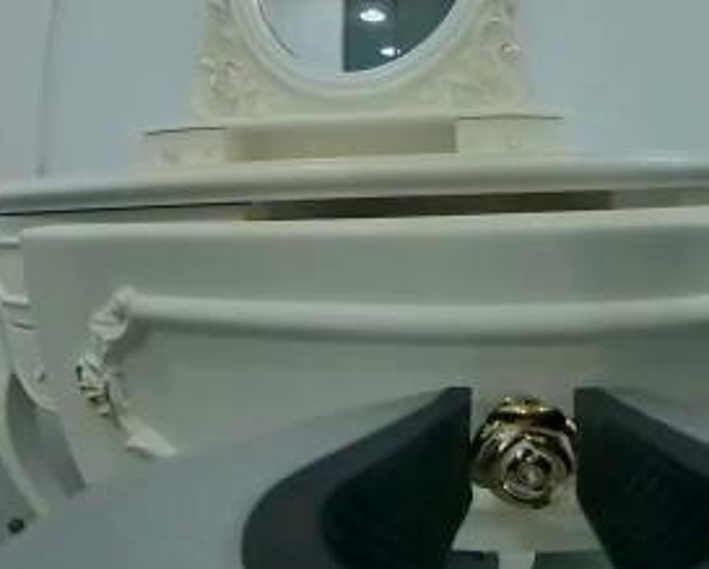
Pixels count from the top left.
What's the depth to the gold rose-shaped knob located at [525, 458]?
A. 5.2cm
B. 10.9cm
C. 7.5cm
B

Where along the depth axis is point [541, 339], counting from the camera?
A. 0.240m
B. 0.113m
B

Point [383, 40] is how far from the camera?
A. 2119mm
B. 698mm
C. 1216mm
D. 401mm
B

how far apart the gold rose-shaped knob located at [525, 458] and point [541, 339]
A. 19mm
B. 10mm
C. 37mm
C

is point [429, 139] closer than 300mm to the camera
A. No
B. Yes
A

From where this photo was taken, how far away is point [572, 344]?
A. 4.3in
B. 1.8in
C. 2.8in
A

